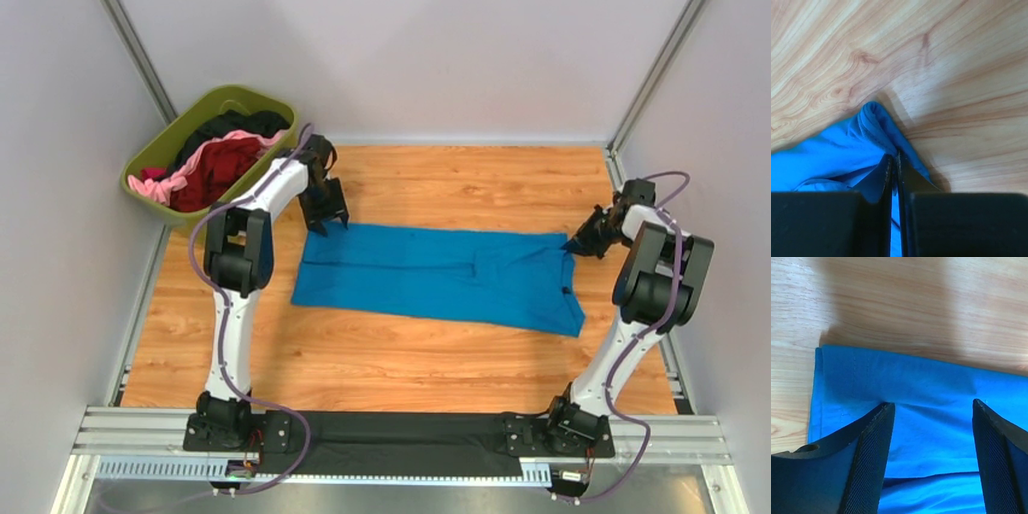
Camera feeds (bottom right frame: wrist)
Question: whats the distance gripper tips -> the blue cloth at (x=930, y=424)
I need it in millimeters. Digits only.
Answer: 26

